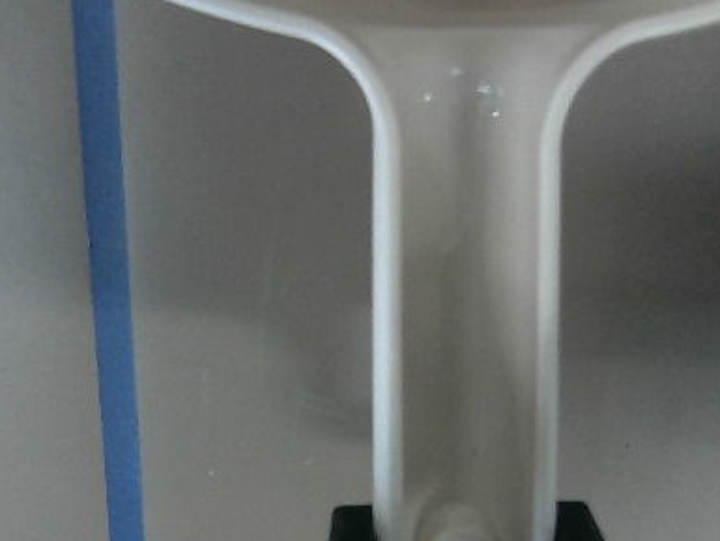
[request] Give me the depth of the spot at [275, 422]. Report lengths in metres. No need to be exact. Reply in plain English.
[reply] The spot at [275, 422] lies at roughly 0.24 metres from the camera.
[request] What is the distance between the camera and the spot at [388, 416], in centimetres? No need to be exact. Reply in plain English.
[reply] The camera sees the spot at [388, 416] at a depth of 15 centimetres.
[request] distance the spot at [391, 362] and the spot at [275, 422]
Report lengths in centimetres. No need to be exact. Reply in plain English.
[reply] The vector from the spot at [391, 362] to the spot at [275, 422] has a length of 9 centimetres.
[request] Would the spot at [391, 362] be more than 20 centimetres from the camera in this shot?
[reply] No
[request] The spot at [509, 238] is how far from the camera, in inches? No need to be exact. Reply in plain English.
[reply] Looking through the camera, the spot at [509, 238] is about 6 inches away.
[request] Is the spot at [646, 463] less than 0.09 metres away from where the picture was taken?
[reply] No
